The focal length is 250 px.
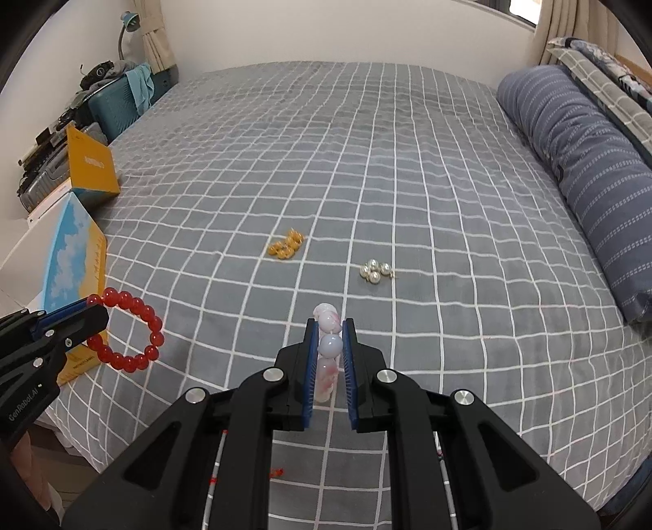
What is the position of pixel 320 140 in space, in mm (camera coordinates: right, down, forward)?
(-25, -251, 459)

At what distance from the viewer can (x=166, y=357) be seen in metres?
0.21

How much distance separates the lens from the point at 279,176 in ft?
1.25

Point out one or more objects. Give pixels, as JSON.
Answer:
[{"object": "pale pink bead bracelet", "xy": [328, 346]}]

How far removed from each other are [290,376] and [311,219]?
0.26 metres

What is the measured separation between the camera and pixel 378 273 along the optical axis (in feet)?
0.84

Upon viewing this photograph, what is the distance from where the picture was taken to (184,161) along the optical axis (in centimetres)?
44.1

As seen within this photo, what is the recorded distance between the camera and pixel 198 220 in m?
0.32

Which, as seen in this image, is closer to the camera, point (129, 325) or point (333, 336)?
point (333, 336)

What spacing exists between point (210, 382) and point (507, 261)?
371 mm

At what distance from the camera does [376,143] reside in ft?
1.50

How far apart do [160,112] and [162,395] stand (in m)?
1.06

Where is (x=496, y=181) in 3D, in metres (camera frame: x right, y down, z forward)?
(0.315, -0.164, 0.393)

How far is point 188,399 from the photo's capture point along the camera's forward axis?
61 mm

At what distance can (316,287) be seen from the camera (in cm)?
25.4

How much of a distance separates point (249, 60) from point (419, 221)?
3.585 feet

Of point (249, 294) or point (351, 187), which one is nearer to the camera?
point (249, 294)

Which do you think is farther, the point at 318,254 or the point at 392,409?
the point at 318,254
